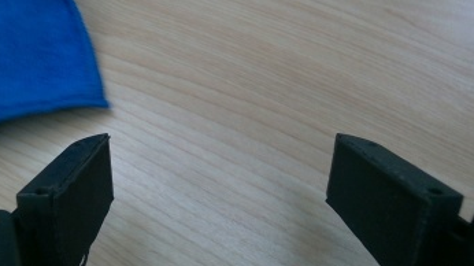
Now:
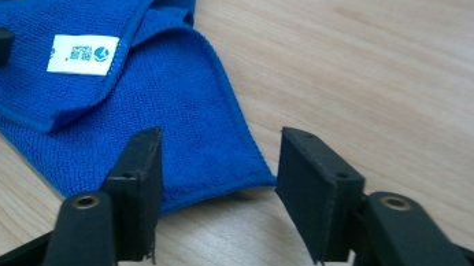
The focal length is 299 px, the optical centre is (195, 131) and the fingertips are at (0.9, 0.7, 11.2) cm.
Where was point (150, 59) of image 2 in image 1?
out of view
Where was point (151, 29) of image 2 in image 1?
out of view
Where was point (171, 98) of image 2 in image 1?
[28, 36]
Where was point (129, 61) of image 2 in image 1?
out of view
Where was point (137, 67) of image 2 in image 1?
out of view
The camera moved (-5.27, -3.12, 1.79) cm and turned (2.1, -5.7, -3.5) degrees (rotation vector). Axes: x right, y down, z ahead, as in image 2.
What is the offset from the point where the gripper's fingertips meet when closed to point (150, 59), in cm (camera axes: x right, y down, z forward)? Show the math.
Match in image 1: out of view, so can't triangulate
Depth by eye ≈ 15.3 cm
Right of the camera = (x − centre x) × depth / focal length = (150 − 195) × 15.3 / 299 = -2.3 cm
Down from the camera = (y − centre y) × depth / focal length = (59 − 131) × 15.3 / 299 = -3.7 cm
Offset = (right, down, depth) − fingertips = (-2.3, -3.7, 15.3) − (0.9, 0.7, 11.2) = (-3.2, -4.4, 4.1) cm
Would the fingertips close on that exact spot? no
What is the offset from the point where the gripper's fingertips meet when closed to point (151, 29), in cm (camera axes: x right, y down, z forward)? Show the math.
Match in image 1: out of view, so can't triangulate
Depth by eye ≈ 15.4 cm
Right of the camera = (x − centre x) × depth / focal length = (151 − 195) × 15.4 / 299 = -2.3 cm
Down from the camera = (y − centre y) × depth / focal length = (29 − 131) × 15.4 / 299 = -5.3 cm
Offset = (right, down, depth) − fingertips = (-2.3, -5.3, 15.4) − (0.9, 0.7, 11.2) = (-3.2, -6.0, 4.2) cm
Would the fingertips close on that exact spot? no
